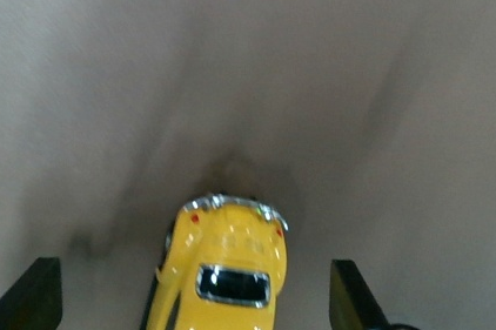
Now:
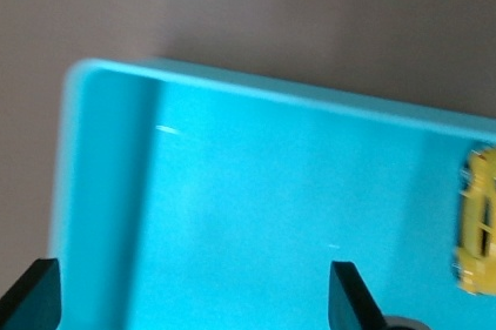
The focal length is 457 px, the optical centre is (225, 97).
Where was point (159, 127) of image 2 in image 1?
out of view
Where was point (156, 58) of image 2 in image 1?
out of view
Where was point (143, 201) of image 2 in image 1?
out of view
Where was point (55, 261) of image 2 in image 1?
on the gripper
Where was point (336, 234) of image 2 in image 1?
out of view
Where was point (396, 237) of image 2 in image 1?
out of view
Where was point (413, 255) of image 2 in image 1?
out of view
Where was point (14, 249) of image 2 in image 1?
out of view
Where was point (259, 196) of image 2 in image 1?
out of view
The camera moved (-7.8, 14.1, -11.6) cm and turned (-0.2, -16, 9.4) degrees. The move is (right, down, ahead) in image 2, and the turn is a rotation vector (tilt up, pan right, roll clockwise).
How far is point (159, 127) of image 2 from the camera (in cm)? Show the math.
Same point in image 1: out of view, so can't triangulate
Estimated depth: about 31.0 cm
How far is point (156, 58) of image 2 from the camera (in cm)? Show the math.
Same point in image 1: out of view, so can't triangulate
Estimated depth: about 30.5 cm
